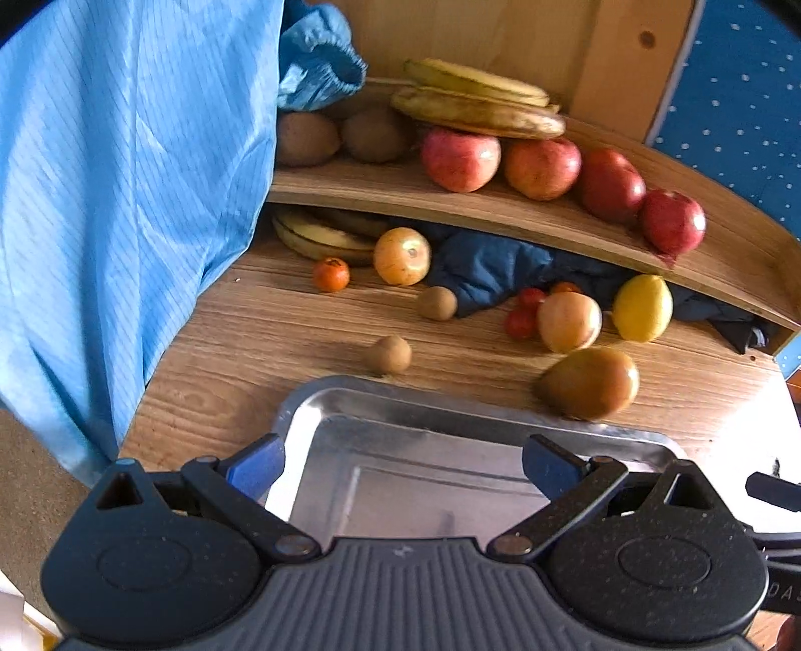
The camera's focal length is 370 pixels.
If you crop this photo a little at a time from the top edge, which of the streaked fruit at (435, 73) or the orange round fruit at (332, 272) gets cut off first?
the streaked fruit
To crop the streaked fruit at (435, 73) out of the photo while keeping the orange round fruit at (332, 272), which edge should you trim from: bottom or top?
top
